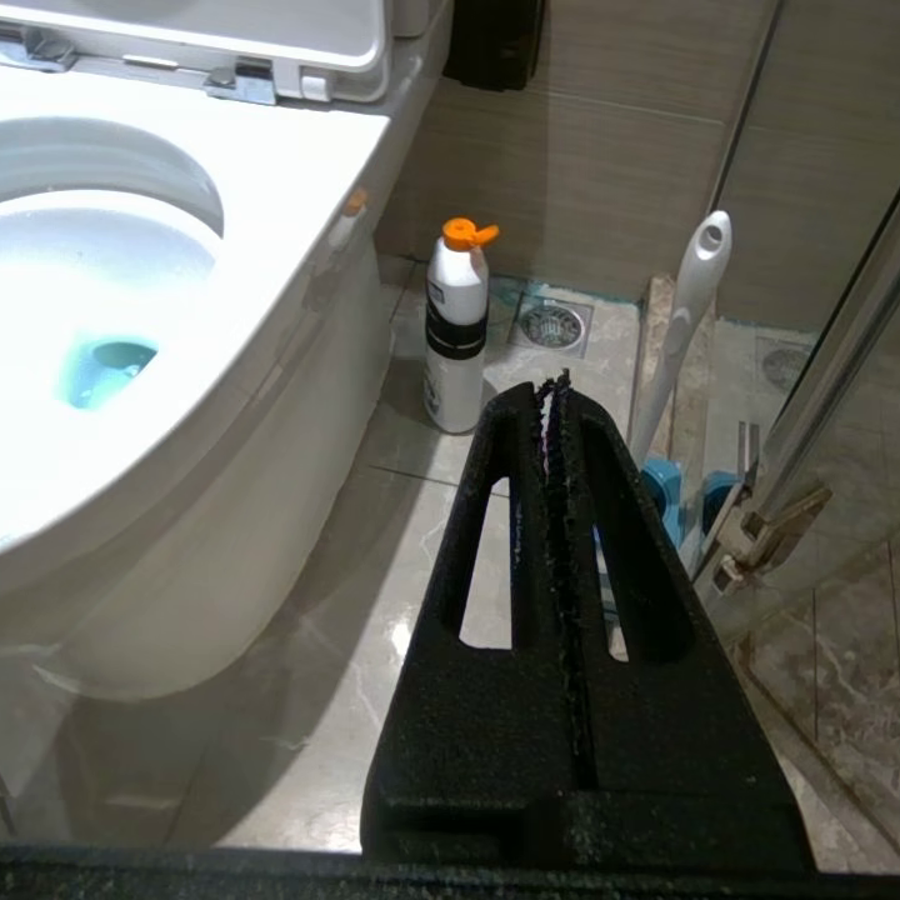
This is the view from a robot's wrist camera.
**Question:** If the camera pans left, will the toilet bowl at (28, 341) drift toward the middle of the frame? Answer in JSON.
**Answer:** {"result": "yes"}

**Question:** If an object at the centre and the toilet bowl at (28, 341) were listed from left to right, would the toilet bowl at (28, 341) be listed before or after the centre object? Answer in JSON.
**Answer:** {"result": "before"}

